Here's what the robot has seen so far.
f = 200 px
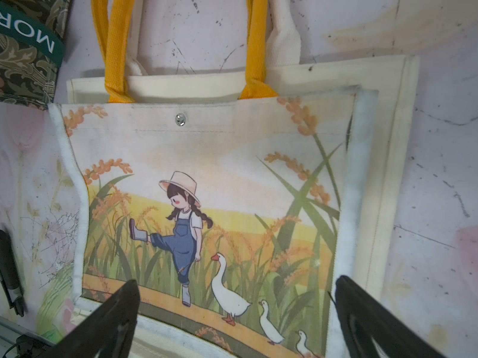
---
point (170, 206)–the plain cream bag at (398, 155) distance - 8 in
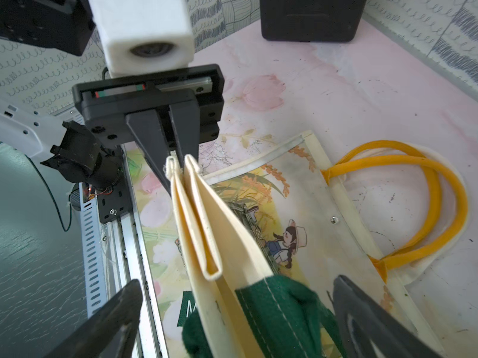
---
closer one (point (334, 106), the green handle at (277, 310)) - The green handle at (277, 310)
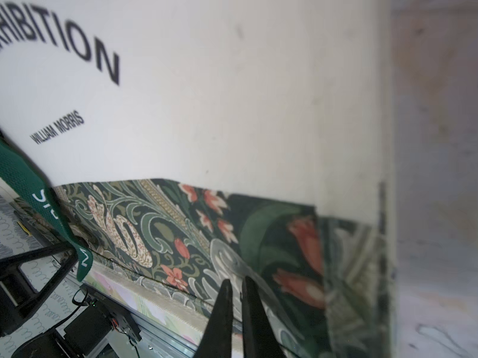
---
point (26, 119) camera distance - 5 in
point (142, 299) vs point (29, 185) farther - Point (142, 299)
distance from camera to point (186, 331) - 9 in
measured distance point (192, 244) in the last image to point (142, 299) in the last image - 9 in
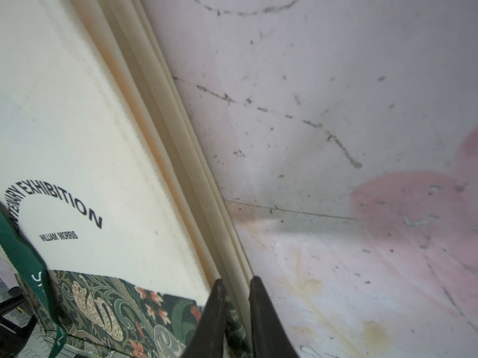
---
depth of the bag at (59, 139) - 4 in
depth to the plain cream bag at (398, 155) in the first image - 6 in
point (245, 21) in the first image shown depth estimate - 7 in
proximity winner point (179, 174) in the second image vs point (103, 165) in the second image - Point (179, 174) in the second image
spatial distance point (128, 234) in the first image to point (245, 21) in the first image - 10 in
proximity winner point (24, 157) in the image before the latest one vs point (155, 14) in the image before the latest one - Point (155, 14) in the image before the latest one
